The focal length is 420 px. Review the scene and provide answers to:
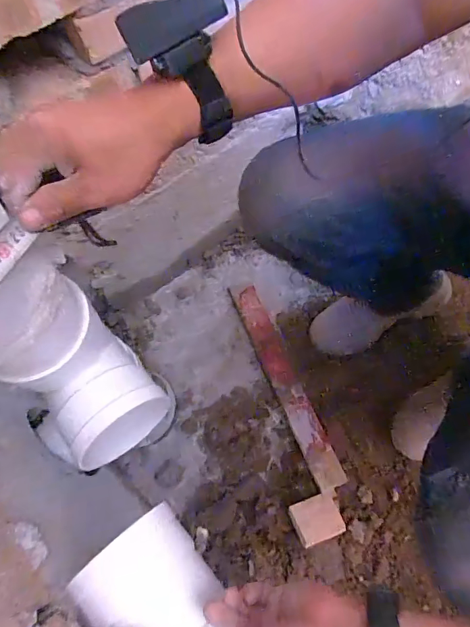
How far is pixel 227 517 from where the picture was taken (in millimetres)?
697

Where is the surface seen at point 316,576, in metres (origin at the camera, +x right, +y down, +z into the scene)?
(0.132, 0.426, 0.668)

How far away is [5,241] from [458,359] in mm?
746

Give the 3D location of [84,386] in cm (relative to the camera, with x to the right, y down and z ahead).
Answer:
(-15.9, 7.7, 44.3)

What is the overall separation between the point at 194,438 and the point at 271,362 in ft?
0.69

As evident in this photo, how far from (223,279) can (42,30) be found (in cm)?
55.2

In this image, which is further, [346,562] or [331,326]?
[331,326]

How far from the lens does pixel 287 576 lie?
67.1 centimetres

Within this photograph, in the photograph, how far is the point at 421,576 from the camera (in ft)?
2.06

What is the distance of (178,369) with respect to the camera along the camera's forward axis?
0.82 meters

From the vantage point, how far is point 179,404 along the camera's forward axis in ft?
2.62

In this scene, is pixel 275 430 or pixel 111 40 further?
pixel 275 430

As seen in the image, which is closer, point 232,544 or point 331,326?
point 232,544

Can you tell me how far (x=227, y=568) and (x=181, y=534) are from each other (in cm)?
29.7

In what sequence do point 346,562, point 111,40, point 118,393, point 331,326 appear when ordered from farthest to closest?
point 331,326
point 346,562
point 111,40
point 118,393

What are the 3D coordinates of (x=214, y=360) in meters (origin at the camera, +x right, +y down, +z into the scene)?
(-0.041, 0.094, 0.834)

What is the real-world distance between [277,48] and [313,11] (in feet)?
0.11

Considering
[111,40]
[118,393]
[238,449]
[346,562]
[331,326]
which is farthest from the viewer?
[331,326]

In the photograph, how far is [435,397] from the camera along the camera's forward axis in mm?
758

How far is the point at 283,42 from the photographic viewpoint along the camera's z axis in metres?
0.32

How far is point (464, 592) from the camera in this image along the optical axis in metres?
0.60

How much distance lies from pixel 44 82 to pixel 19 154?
10.67 inches

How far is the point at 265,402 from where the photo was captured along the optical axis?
805mm
